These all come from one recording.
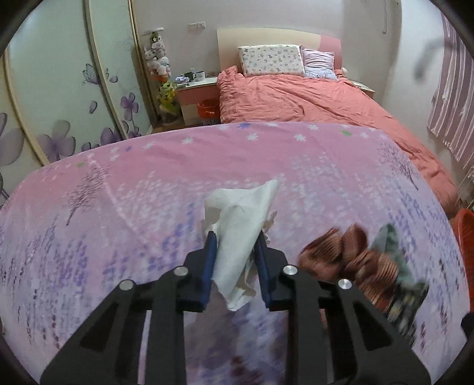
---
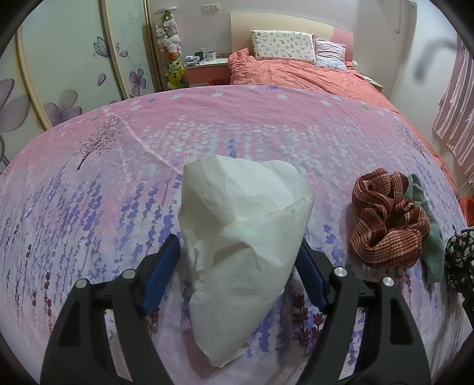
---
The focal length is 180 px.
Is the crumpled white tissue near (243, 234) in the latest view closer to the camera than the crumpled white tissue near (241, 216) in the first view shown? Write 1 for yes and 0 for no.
1

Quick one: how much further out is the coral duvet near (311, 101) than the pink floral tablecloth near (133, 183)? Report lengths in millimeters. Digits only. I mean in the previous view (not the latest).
833

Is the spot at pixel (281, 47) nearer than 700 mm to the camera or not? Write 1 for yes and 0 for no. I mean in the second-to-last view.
0

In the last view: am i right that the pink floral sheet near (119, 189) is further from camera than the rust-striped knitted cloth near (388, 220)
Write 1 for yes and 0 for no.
1

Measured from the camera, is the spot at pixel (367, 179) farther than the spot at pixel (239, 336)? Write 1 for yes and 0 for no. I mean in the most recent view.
1

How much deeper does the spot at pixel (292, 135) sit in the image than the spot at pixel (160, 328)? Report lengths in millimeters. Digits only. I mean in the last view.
113

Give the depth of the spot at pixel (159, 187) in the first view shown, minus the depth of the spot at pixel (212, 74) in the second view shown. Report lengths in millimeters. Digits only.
-1268

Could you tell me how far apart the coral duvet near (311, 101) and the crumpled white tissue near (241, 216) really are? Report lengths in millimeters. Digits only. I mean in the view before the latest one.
1261

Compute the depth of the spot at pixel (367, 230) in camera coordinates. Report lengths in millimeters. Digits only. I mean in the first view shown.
160

